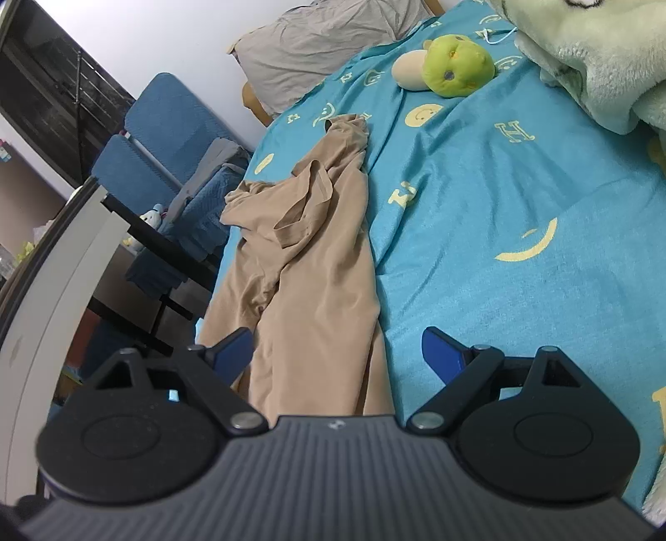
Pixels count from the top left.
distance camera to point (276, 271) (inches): 13.9
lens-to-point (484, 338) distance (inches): 7.4
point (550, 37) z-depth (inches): 6.2
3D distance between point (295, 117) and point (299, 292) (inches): 27.2
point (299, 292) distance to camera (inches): 12.5
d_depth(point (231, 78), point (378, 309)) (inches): 33.0
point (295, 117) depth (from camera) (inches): 32.8
